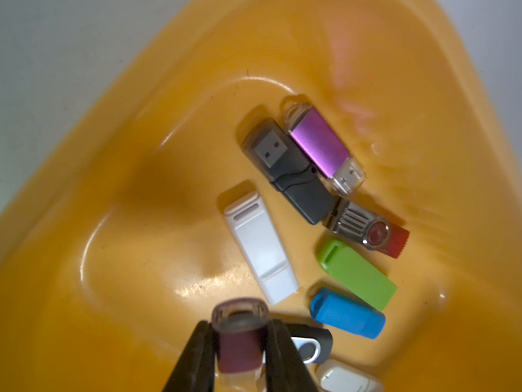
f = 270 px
### I'd like to know the width of the purple usb flash drive.
Around 1.5 centimeters.

